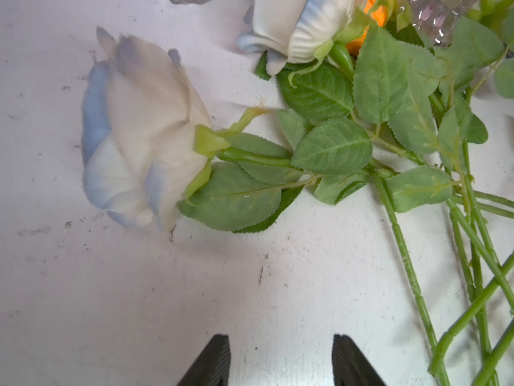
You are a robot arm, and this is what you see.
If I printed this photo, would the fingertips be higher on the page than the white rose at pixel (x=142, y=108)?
No.

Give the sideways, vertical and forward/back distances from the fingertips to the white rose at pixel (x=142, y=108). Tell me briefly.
Move 4.8 centimetres to the left, 8.0 centimetres up and 2.9 centimetres forward.

